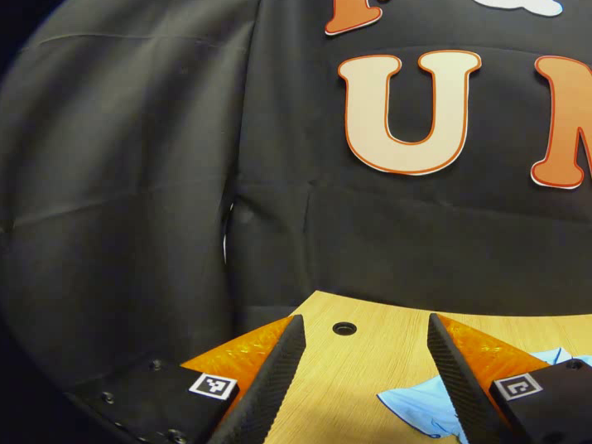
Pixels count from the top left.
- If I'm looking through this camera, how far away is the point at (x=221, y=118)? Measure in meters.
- roughly 0.593 m
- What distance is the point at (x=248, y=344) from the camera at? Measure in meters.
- roughly 0.122 m
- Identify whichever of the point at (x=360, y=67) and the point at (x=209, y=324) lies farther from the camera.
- the point at (x=209, y=324)
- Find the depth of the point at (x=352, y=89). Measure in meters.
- roughly 0.555 m
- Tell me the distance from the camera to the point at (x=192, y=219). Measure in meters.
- roughly 0.577 m
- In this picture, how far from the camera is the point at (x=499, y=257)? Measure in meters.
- roughly 0.454 m
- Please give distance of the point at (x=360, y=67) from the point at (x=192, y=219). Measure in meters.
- roughly 0.563 m
